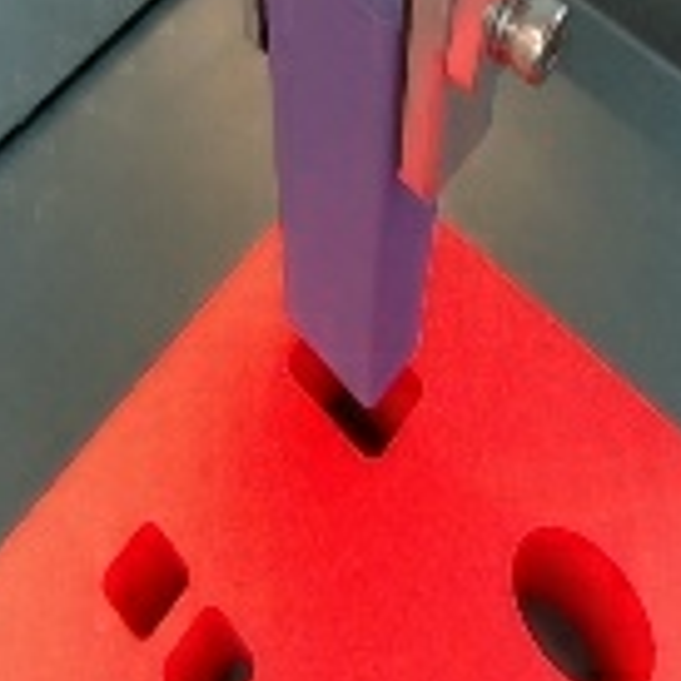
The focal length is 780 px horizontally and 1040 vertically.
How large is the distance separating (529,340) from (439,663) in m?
0.07

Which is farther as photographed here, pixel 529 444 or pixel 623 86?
pixel 623 86

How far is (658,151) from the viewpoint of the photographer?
1.018ft

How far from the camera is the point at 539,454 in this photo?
215 millimetres

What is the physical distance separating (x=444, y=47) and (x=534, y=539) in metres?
0.13

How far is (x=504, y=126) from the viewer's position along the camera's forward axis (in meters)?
0.32

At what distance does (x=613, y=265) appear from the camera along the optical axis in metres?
0.29

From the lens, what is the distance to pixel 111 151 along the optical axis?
1.044 ft

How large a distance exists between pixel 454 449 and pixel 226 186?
14.0cm

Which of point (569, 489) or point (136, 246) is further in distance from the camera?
point (136, 246)

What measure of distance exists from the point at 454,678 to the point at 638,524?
57 mm

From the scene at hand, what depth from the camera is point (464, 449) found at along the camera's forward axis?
0.22 m

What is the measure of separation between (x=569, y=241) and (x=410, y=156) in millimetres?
180

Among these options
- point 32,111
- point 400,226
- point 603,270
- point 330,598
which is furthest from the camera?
point 32,111

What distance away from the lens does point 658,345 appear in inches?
11.02

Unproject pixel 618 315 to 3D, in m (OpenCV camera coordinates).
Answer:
(0.101, -0.007, 0.285)

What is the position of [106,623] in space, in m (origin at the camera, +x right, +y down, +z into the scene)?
(-0.060, 0.054, 0.202)

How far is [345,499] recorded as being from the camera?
21.2 centimetres

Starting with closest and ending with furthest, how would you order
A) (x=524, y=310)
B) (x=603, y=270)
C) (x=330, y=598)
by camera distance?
(x=330, y=598) < (x=524, y=310) < (x=603, y=270)

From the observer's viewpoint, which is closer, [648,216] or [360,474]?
[360,474]

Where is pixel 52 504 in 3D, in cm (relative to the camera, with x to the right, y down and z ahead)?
(-7.9, 3.3, 21.4)

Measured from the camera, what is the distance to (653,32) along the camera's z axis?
1.065 feet

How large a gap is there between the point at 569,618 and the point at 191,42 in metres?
0.23
